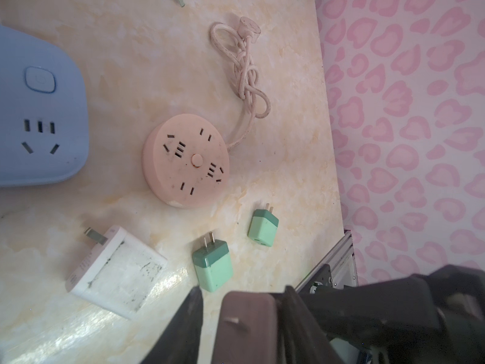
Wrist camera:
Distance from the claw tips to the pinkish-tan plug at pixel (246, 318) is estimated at 2 centimeters.
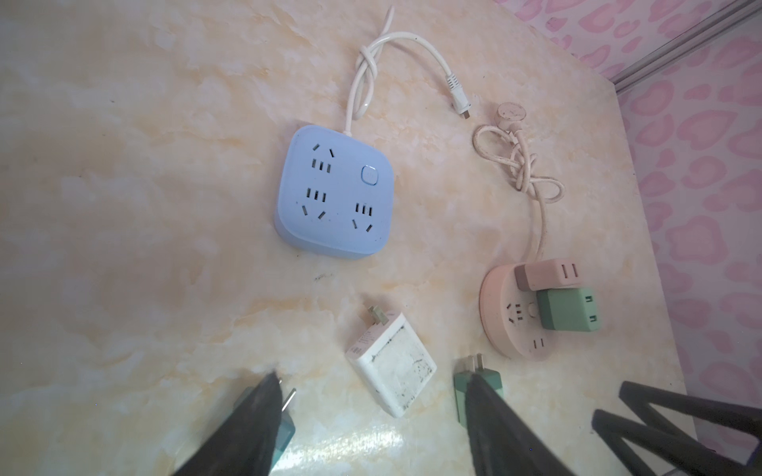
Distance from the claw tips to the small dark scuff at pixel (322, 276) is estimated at 14 centimeters.
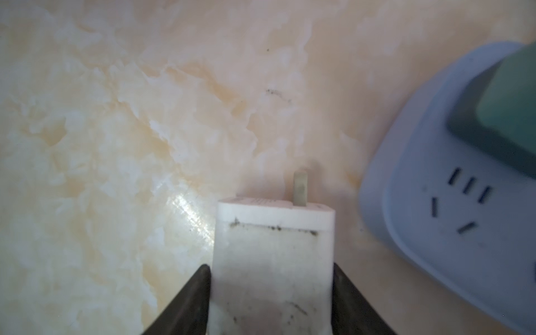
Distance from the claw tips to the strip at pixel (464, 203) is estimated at 9 centimeters.
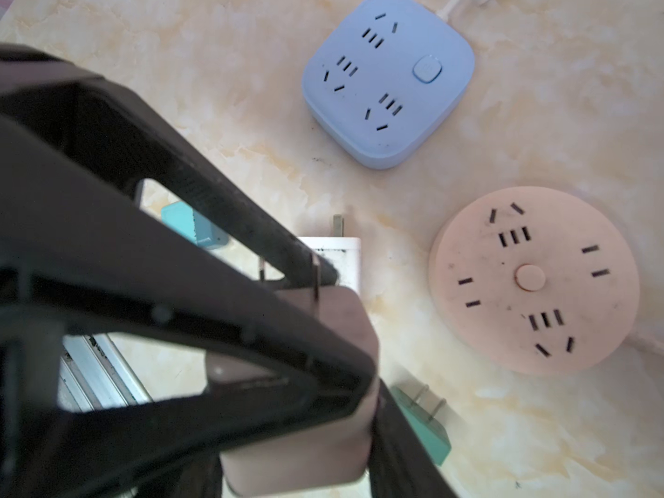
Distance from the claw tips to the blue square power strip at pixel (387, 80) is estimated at 20 centimeters.
